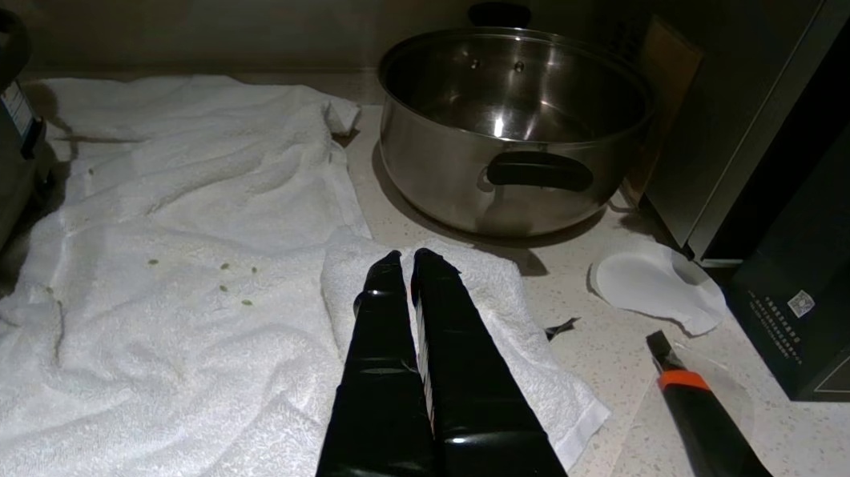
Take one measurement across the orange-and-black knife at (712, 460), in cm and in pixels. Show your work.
Actual size ≈ 3.9 cm
Edges: (694, 473), (747, 439)
Size in the image = sqrt((747 - 694)^2 + (473 - 439)^2) = 63 px
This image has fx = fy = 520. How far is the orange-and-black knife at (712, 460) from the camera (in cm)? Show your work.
Depth = focal length * actual size / size in the image = 520 * 3.9 / 63 = 32.2 cm
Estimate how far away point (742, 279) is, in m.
0.43
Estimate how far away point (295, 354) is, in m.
0.38
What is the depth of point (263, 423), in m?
0.33
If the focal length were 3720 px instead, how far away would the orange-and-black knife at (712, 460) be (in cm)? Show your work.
Depth = focal length * actual size / size in the image = 3720 * 3.9 / 63 = 230.3 cm
